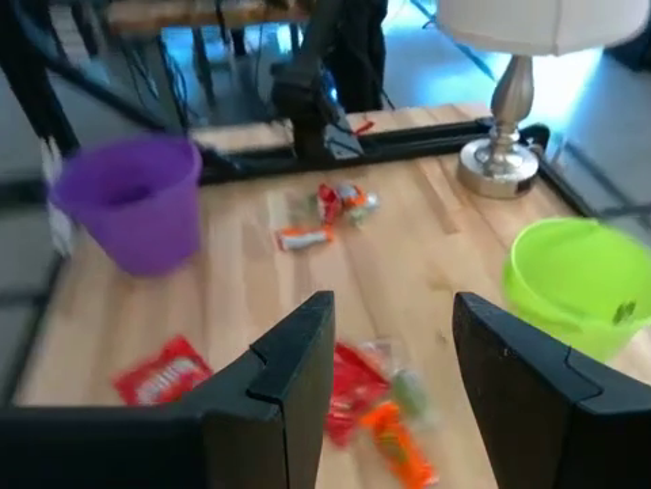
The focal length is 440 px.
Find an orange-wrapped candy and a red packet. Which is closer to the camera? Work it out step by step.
Orange-wrapped candy: pixel (403, 457), depth ≈ 38.8 cm
Red packet: pixel (153, 385), depth ≈ 44.6 cm
Compare the depths: 38.8 < 44.6
Closer to the camera: orange-wrapped candy
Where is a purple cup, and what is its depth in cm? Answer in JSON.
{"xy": [124, 189], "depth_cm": 60.2}
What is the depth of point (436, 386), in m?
0.456
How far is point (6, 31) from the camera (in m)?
0.527
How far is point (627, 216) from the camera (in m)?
1.971
